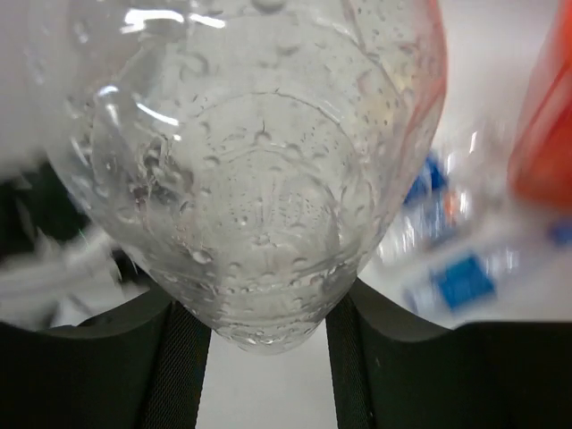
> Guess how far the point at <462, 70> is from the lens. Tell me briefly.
Somewhere near 54.6 cm.
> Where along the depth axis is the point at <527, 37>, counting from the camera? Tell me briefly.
51.5 cm or so.
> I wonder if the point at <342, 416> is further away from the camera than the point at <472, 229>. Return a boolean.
false
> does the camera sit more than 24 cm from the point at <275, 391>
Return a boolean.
true
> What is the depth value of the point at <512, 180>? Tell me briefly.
Roughly 47.7 cm from the viewpoint.
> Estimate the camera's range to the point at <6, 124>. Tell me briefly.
Roughly 64.6 cm.
